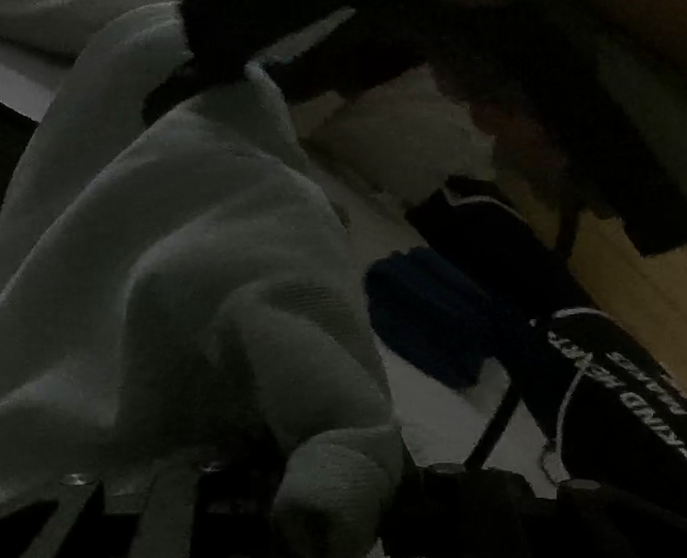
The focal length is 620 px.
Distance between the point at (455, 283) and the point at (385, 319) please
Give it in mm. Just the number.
132
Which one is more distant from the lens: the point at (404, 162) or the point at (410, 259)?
point at (404, 162)
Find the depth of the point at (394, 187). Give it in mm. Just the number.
1058
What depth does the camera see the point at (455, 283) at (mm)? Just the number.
758
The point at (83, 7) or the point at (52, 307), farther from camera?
point at (83, 7)
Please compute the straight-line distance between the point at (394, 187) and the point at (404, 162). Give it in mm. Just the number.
48
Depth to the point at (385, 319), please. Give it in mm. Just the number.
672
